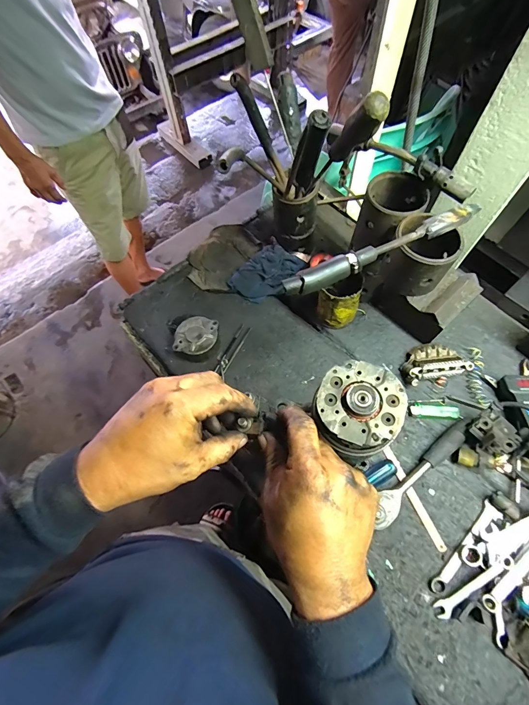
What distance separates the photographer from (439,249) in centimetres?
49.0

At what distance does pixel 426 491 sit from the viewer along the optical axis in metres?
0.53

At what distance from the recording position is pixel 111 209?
114.1cm

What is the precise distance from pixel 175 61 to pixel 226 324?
229.1 cm

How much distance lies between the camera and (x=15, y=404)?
1463 mm

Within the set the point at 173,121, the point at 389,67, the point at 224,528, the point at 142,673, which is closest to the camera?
the point at 142,673

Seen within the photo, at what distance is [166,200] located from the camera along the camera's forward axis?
7.568ft

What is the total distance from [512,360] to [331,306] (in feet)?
1.14

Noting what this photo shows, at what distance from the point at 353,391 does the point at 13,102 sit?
3.545ft

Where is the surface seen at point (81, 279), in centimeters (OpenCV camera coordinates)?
(-112.1, -45.2, 202.4)

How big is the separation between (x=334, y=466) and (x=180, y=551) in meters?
0.23

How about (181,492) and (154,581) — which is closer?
(154,581)

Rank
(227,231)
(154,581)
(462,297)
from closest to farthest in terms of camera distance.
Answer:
(154,581) → (462,297) → (227,231)

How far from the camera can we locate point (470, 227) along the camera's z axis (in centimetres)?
70.3

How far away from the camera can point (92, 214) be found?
44.84 inches

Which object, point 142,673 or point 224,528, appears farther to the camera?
point 224,528

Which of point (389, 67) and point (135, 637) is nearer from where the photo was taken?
point (135, 637)

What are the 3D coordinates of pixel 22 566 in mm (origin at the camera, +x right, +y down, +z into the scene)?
(-186, 164, 256)

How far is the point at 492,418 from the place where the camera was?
1.700 feet

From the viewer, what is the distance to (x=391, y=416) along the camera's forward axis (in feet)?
0.87

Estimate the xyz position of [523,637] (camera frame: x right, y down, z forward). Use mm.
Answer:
(333, 367, 427)

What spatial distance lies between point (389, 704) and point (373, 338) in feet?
1.67

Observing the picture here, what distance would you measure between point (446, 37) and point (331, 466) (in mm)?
2193
